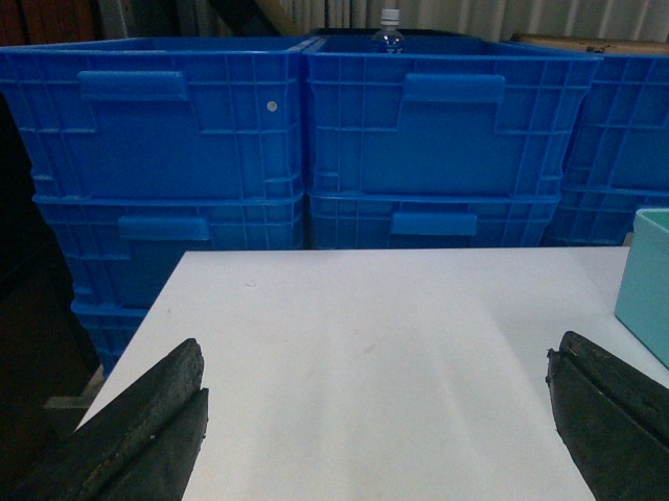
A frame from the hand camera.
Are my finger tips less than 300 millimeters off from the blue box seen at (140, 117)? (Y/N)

N

